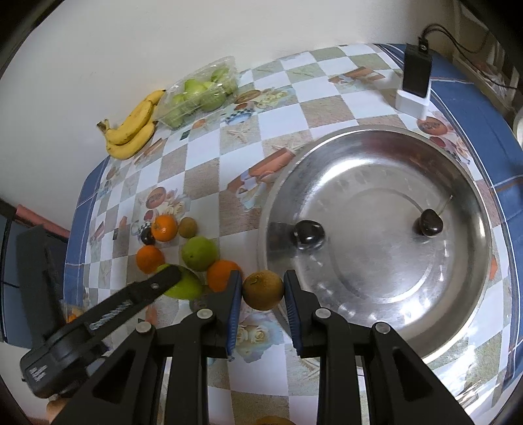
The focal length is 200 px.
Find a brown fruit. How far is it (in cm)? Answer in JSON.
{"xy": [262, 288], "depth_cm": 10.9}
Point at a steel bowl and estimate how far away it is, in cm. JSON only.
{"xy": [365, 182], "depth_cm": 18.9}
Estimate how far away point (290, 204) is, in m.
0.198
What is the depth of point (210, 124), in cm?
31.9
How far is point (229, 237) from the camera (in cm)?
23.2
